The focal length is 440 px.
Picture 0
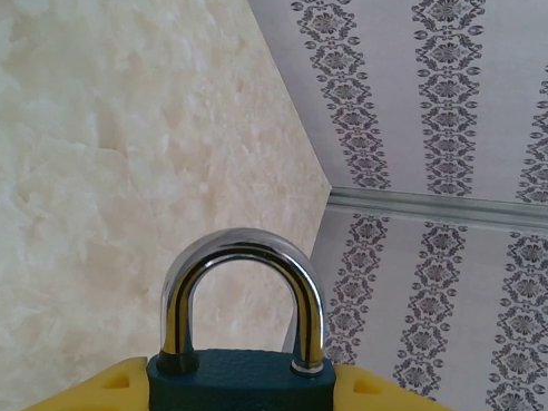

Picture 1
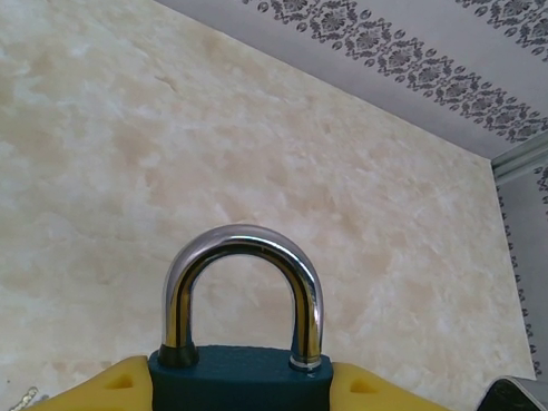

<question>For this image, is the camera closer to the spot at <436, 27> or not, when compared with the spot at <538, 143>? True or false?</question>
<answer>true</answer>
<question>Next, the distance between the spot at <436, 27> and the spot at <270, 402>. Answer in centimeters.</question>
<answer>62.6 cm</answer>
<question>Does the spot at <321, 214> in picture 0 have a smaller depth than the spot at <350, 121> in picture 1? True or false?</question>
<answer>false</answer>
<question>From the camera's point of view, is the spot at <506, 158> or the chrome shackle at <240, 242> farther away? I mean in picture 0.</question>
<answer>the spot at <506, 158></answer>
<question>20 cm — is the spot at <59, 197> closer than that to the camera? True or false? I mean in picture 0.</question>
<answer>false</answer>
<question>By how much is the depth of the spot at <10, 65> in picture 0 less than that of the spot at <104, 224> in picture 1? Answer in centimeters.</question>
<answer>12.0 cm</answer>
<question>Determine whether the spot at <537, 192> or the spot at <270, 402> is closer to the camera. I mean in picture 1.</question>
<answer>the spot at <270, 402></answer>
